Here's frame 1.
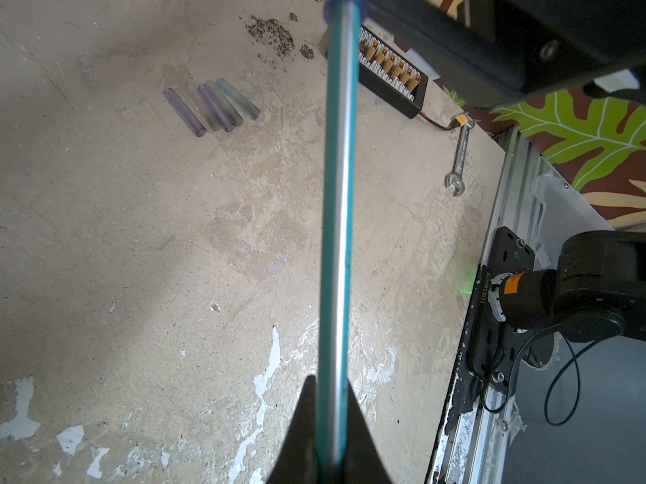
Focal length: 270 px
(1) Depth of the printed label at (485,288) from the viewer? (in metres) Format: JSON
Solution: {"answer_m": 0.35}
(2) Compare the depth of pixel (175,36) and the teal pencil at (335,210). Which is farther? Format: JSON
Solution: {"answer": "pixel (175,36)"}
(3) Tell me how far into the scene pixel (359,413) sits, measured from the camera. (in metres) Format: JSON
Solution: {"answer_m": 0.08}
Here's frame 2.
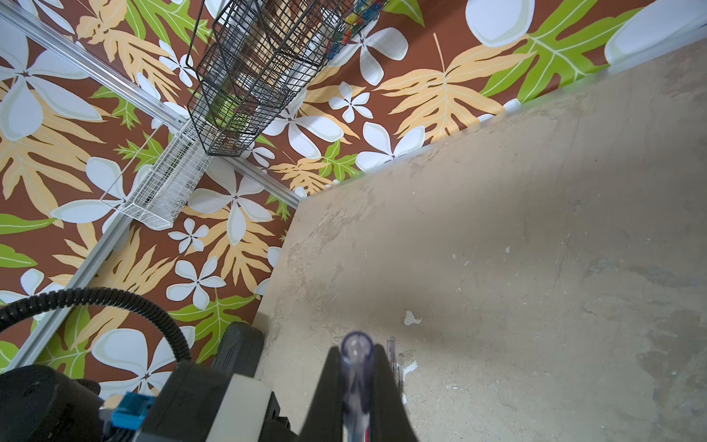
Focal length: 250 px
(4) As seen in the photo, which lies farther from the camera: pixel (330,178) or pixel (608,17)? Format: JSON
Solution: {"answer": "pixel (330,178)"}
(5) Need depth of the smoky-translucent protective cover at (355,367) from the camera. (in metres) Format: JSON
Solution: {"answer_m": 0.08}
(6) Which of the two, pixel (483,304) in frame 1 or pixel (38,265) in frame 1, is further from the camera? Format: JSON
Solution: {"answer": "pixel (483,304) in frame 1"}
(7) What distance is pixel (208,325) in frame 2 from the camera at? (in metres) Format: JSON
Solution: {"answer_m": 0.73}
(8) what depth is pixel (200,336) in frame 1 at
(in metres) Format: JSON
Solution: {"answer_m": 0.22}
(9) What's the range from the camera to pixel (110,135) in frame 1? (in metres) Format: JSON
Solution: {"answer_m": 0.23}
